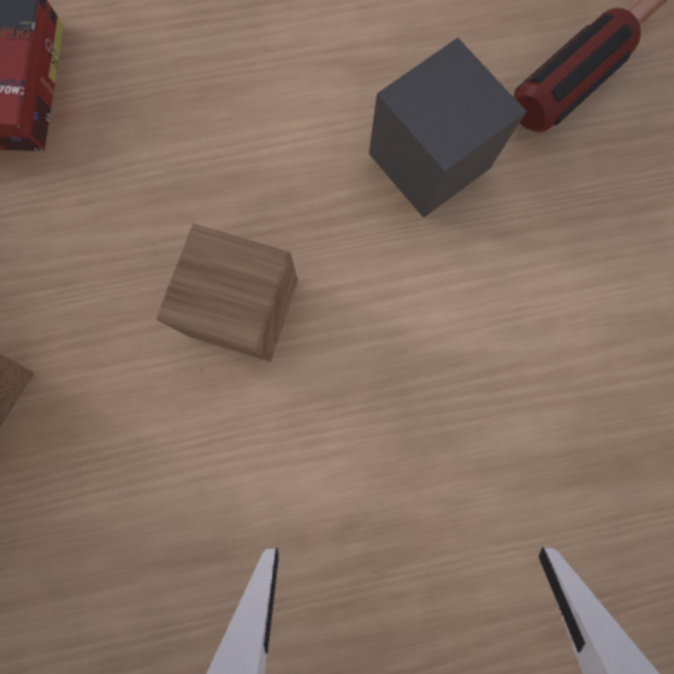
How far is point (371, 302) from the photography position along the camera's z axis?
0.21m

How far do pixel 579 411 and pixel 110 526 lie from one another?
208 millimetres

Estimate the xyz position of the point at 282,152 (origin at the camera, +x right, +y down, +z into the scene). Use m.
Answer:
(-0.027, -0.090, 0.220)

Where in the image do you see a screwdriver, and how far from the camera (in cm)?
(581, 65), 20.1 cm

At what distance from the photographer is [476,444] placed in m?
0.20

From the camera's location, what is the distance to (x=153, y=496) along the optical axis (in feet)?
0.63

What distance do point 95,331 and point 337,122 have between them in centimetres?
15.1

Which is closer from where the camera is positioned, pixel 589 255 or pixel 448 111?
pixel 448 111

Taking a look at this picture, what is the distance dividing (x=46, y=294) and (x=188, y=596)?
147 millimetres

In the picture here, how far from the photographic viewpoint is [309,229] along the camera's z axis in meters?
0.21

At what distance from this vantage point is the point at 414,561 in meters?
0.19

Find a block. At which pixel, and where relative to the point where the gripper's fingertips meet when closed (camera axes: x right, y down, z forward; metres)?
[442,126], offset (0.021, -0.142, 0.050)

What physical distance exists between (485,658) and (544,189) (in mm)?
208

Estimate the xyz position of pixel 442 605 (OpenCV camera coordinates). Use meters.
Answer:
(0.043, 0.110, 0.186)

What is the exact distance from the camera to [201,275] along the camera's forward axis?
16.8 cm

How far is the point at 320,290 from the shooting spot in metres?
0.21

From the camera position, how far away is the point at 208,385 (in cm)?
20.0

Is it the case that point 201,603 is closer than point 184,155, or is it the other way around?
point 201,603
